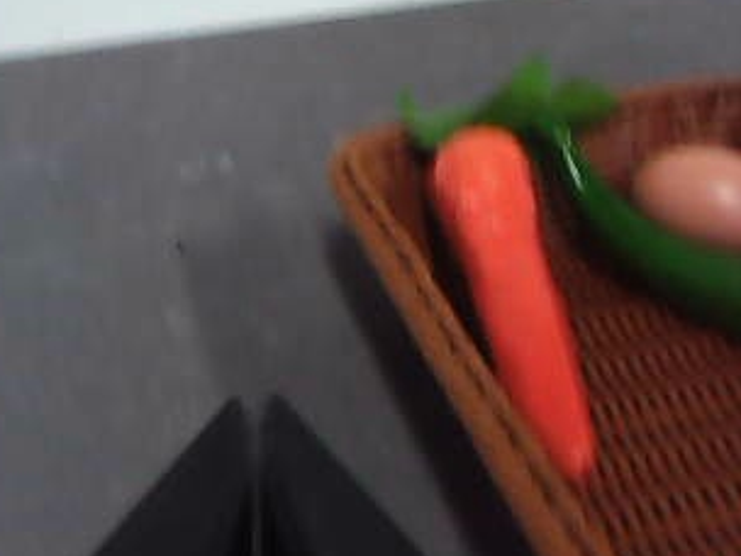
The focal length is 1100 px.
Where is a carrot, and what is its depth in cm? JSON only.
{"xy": [478, 179], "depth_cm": 40.7}
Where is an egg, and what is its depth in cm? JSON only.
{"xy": [717, 196], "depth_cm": 42.2}
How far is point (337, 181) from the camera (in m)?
0.418
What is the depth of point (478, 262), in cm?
38.1
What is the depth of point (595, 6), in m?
0.753
